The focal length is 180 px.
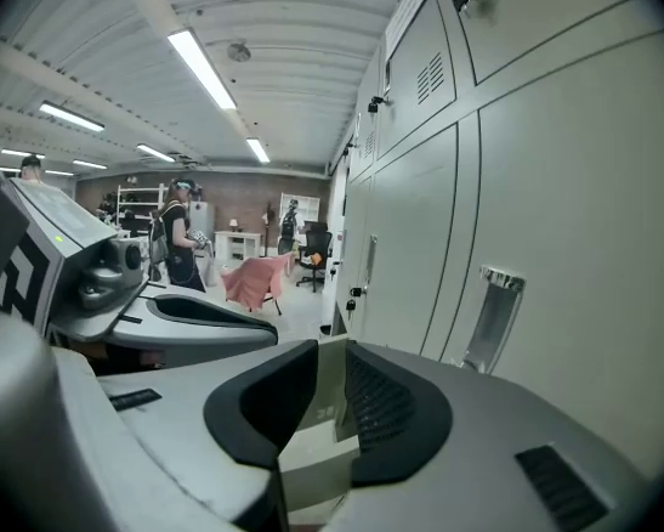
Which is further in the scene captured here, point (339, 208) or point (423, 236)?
point (339, 208)

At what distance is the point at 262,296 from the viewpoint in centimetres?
190.8

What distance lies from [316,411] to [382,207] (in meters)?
0.67

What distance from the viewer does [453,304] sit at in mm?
158

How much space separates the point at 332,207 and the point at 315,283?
75.76 inches

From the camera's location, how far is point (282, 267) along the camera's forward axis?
1.98 meters

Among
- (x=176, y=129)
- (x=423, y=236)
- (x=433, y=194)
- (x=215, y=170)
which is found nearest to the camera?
(x=433, y=194)

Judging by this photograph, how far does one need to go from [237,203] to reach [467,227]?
5.22 metres

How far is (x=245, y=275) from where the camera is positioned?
1736 mm

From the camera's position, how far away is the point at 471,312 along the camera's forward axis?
0.14 m

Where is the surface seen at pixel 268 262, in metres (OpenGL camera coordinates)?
(-0.625, 0.024, -1.765)

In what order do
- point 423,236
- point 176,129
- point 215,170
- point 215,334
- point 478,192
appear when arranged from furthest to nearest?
point 215,170
point 176,129
point 423,236
point 478,192
point 215,334

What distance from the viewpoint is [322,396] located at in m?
0.54

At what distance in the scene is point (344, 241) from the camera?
2.258 feet

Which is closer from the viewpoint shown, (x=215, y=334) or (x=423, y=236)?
(x=215, y=334)

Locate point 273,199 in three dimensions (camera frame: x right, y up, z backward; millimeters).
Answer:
(-1521, 1703, -4440)

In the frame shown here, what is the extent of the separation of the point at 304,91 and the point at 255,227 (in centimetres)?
354.2

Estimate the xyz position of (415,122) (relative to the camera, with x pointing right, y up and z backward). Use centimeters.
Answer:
(12.9, 21.6, -21.5)

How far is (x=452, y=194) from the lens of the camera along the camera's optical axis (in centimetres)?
16.1

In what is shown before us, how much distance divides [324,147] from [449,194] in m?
3.98

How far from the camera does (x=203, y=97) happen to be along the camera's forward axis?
1.57 m

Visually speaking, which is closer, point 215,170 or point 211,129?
point 211,129

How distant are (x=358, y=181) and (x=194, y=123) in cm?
369.4
